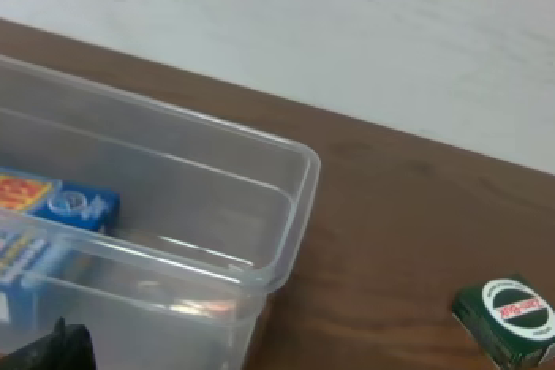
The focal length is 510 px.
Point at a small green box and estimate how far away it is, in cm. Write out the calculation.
Position in the image: (521, 332)
Endpoints: (484, 285), (546, 360)
Apparent size = √((546 - 484)² + (360 - 285)²) = 97 px
Real size ≈ 6.2 cm
Depth = focal length · real size / apparent size = 510 · 6.2 / 97 = 32.6 cm
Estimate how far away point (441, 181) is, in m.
0.542
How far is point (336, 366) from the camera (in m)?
0.304
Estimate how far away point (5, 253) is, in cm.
21.6
